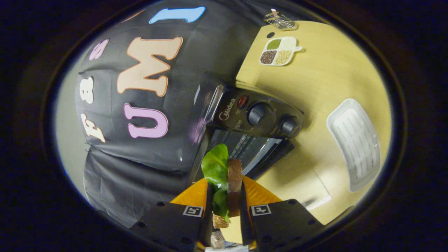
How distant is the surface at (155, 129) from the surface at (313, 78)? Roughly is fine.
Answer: 33 in
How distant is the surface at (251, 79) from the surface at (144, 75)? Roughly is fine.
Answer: 21 in
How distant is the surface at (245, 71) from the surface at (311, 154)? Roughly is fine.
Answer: 20 in
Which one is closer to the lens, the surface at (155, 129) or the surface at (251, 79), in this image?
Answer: the surface at (251, 79)
